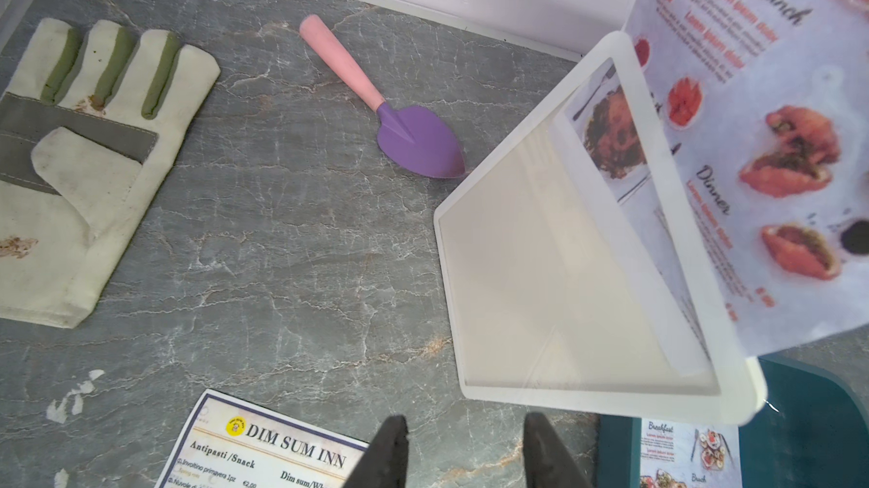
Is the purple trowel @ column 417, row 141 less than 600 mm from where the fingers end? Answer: yes
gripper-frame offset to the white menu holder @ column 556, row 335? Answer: right 59 mm, down 44 mm, forward 91 mm
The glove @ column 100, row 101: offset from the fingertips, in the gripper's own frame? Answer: left 318 mm, up 67 mm, forward 253 mm
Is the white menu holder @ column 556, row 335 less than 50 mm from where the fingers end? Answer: no
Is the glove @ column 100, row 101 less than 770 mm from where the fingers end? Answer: yes
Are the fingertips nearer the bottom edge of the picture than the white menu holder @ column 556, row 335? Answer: yes
